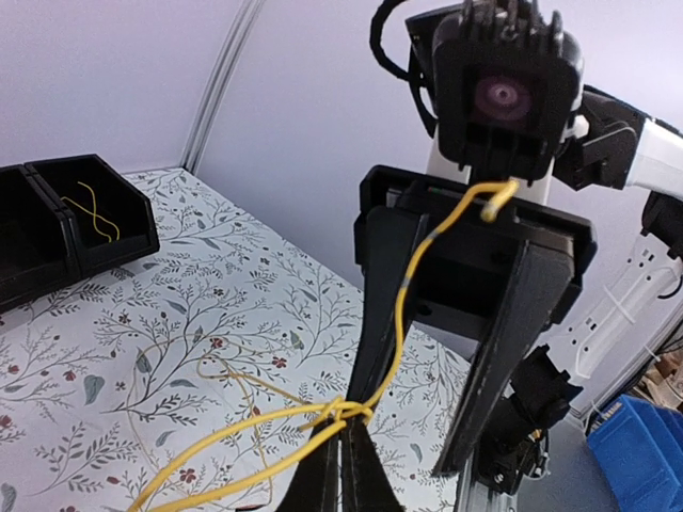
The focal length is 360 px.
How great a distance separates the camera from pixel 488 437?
0.41 m

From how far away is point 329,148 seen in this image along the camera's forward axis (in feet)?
2.13

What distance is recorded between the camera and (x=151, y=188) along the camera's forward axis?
23.30 inches

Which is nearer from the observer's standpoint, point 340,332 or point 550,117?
point 550,117

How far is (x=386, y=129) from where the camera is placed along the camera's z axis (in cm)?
60.0

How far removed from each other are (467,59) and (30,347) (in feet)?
1.26

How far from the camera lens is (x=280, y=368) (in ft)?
1.29

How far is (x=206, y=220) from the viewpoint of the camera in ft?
1.94

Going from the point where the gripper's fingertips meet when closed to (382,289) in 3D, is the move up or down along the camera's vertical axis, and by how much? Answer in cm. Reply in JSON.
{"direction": "up", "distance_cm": 3.9}

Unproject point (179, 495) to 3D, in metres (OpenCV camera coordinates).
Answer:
(-0.123, 0.190, 0.221)

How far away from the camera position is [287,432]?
325 millimetres

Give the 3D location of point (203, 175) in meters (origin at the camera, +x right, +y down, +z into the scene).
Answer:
(-0.306, -0.172, 0.778)

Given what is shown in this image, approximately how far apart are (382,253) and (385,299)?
1.7cm

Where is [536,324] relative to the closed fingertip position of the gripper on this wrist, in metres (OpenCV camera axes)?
(0.063, -0.028, 0.009)

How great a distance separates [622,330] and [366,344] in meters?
0.38

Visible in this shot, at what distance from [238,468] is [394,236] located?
0.856 ft

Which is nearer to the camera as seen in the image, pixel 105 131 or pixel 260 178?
pixel 105 131

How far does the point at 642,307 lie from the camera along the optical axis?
1.008 feet

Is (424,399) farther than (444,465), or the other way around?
(424,399)

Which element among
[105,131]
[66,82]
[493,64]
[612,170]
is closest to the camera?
[493,64]

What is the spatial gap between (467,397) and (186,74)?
730 millimetres

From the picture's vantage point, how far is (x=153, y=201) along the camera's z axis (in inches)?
21.96

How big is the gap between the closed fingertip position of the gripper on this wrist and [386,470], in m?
0.30

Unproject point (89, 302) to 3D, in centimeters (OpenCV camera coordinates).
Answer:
(-27.0, 5.6, 32.9)

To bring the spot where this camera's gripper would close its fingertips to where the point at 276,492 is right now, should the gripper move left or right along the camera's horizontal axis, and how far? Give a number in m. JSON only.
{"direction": "left", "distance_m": 0.052}

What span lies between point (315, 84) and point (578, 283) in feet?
2.02

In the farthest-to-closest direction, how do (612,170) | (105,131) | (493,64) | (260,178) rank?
(260,178)
(105,131)
(612,170)
(493,64)
